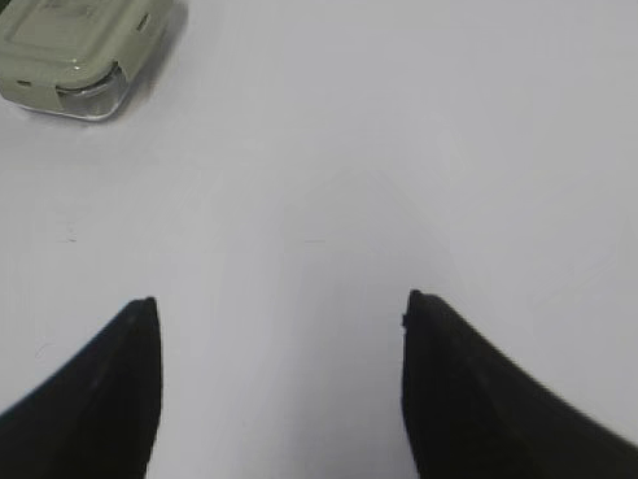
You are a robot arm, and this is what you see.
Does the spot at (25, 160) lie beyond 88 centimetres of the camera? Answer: No
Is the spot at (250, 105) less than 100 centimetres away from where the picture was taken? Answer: Yes
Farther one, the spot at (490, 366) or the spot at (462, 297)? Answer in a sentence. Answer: The farther one is the spot at (462, 297).
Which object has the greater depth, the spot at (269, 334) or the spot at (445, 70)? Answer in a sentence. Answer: I'd go with the spot at (445, 70).
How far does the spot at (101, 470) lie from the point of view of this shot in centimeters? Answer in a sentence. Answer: The spot at (101, 470) sits about 8.5 centimetres away.
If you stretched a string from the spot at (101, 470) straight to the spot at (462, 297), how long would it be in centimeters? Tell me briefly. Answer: Close to 31.6 centimetres.
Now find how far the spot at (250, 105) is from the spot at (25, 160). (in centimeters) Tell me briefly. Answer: Just about 16.4 centimetres.
